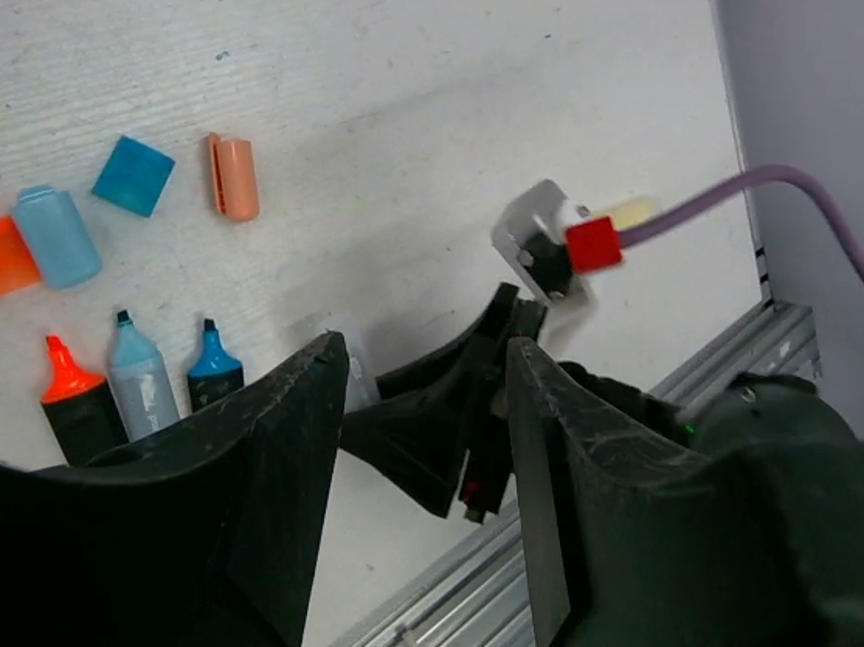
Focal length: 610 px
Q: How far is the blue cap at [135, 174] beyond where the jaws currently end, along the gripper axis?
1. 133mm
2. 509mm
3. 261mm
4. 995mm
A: 1
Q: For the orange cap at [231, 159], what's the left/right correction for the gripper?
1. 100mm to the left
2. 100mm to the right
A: 1
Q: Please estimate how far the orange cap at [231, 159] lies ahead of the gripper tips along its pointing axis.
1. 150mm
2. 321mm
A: 1
